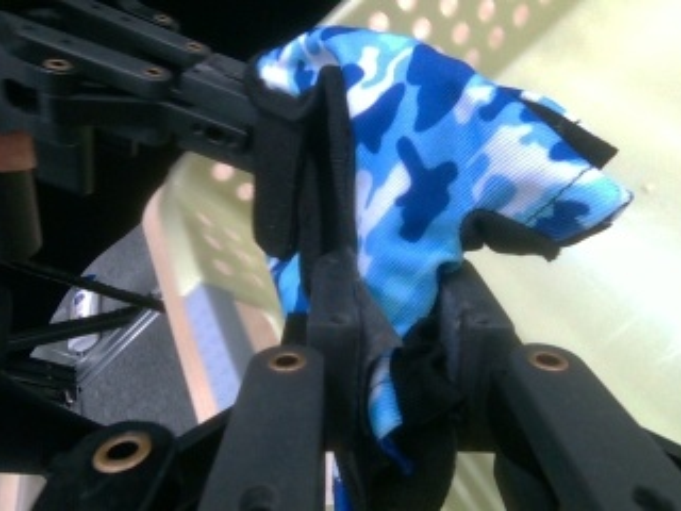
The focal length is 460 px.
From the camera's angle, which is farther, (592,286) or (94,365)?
(94,365)

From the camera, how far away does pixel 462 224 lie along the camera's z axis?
0.086 metres

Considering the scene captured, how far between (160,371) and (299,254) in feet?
4.165

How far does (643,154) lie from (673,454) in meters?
0.161

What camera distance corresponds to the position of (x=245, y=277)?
185 millimetres

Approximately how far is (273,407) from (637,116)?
203 mm

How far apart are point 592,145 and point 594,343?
0.359 ft

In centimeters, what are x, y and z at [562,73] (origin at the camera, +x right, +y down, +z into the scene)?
(10.6, -8.7, 21.8)

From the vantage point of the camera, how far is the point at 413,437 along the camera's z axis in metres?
0.075

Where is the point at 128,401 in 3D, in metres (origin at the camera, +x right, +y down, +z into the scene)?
(-0.578, 0.399, 1.266)

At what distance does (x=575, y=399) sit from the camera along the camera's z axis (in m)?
0.060

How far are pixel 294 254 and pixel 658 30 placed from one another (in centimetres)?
20.5

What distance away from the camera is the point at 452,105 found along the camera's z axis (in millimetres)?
83

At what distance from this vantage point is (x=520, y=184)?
8.0 cm

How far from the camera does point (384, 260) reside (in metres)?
0.089

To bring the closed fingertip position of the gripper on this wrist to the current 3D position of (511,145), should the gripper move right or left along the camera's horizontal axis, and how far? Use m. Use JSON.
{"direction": "right", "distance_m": 0.019}

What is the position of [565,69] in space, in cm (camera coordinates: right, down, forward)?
(10.7, -8.9, 21.9)

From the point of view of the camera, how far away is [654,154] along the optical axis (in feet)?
0.594

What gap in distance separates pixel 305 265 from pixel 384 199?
0.078 feet

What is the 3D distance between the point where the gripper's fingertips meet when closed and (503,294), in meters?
0.095

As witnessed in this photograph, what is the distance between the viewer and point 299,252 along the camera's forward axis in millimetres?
106

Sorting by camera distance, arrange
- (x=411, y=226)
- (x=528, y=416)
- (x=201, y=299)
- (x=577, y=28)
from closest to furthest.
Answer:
1. (x=528, y=416)
2. (x=411, y=226)
3. (x=201, y=299)
4. (x=577, y=28)

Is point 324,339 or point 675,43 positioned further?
point 675,43

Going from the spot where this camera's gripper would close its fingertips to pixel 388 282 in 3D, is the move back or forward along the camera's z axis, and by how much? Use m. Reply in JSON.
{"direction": "back", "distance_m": 0.023}

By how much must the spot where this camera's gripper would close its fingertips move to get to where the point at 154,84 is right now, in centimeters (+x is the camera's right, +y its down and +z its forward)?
(-6.0, -5.3, 1.2)

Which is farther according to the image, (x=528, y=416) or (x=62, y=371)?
(x=62, y=371)

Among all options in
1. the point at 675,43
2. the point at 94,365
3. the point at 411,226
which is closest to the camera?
the point at 411,226
